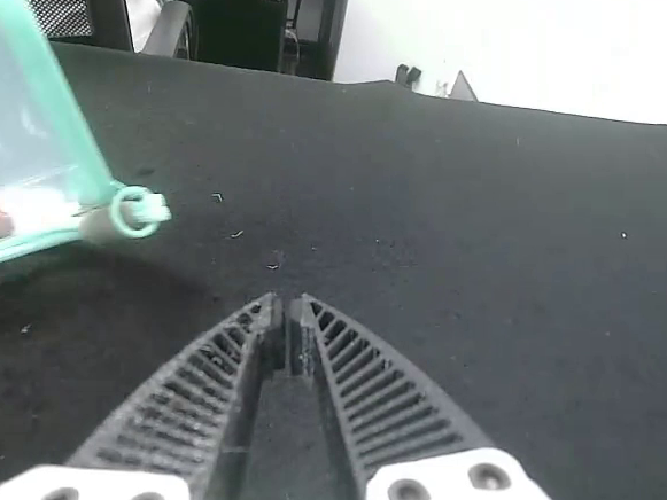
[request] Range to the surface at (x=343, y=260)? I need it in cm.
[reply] That's 29.2 cm.
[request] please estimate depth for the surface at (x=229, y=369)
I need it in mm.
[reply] The surface at (x=229, y=369) sits about 109 mm away.
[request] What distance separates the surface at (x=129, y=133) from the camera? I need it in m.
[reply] Depth: 0.352 m.
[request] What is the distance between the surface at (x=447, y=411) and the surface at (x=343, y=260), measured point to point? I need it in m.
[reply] That's roughly 0.199 m.
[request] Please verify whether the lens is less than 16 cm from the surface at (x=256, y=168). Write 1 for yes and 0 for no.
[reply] 0
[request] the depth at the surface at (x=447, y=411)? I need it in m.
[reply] Close to 0.095 m.
